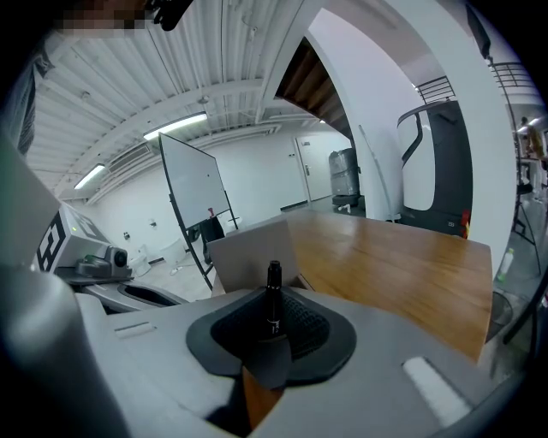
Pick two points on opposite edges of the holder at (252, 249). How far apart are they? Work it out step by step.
Physical size ≈ 7.8 cm
Edges: (215, 269), (293, 249)
Size in the image = √((293 - 215)² + (269 - 249)²) = 81 px
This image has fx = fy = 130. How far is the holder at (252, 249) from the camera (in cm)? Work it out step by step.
Distance from the camera = focal length · physical size / size in the image = 130 · 7.8 / 81 = 12.5 cm
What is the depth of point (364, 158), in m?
0.905
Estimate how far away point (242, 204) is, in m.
3.270
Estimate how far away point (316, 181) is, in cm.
374.8
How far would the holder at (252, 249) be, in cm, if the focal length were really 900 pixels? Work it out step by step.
Distance from the camera = focal length · physical size / size in the image = 900 · 7.8 / 81 = 86.7 cm
